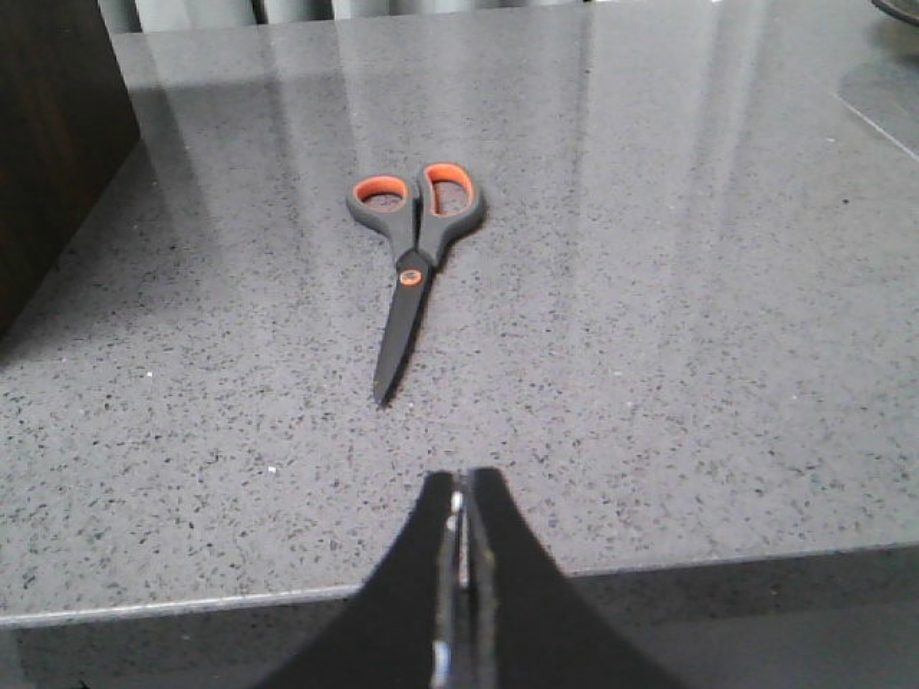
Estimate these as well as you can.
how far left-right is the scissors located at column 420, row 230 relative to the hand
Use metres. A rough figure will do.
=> left: 0.02 m
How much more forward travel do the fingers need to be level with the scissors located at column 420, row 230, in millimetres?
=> about 279 mm
